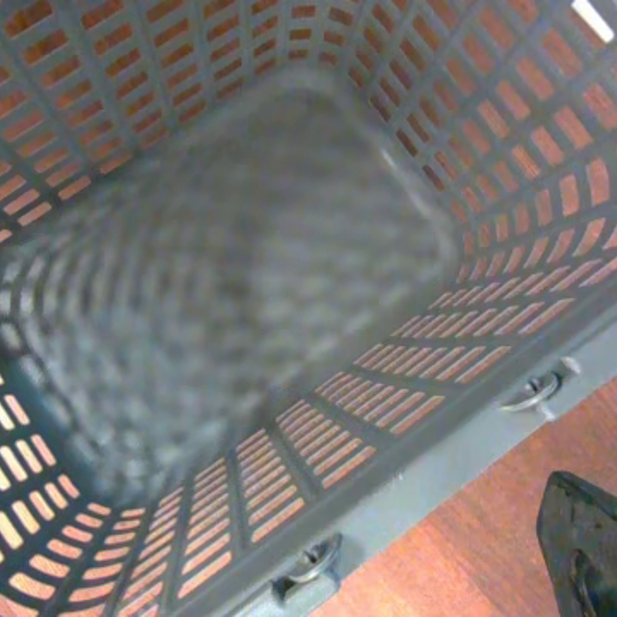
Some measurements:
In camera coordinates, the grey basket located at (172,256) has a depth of 45.1 centimetres.
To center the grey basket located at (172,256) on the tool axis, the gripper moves 8.1 centimetres to the left and 8.7 centimetres down.
